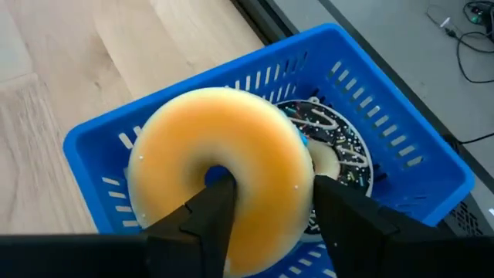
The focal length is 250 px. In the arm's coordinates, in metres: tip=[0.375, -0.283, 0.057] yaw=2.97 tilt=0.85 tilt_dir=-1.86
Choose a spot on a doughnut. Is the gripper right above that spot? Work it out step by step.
Doughnut: pixel (218, 127)
Going straight down, the gripper lands at: (272, 181)
Offset right in the image ≈ -0.025 m
Offset up in the image ≈ 0.015 m
Image right, in the arm's axes = (cos(yaw), sin(yaw)) = (cos(2.97), sin(2.97)) = (-0.985, 0.171)
Image up, in the arm's axes = (-sin(yaw), cos(yaw)) = (-0.171, -0.985)
Move = offset right · image right + offset up · image up = -0.025 · (-0.985, 0.171) + 0.015 · (-0.171, -0.985) = (0.022, -0.019) m
Target = tip + move = (0.375, -0.283) + (0.022, -0.019) = (0.397, -0.302) m
Length of the move = √(0.022² + (-0.019)²) = 0.029 m
Lined up (within 0.02 m)? 0.029 ≥ 0.02, so no
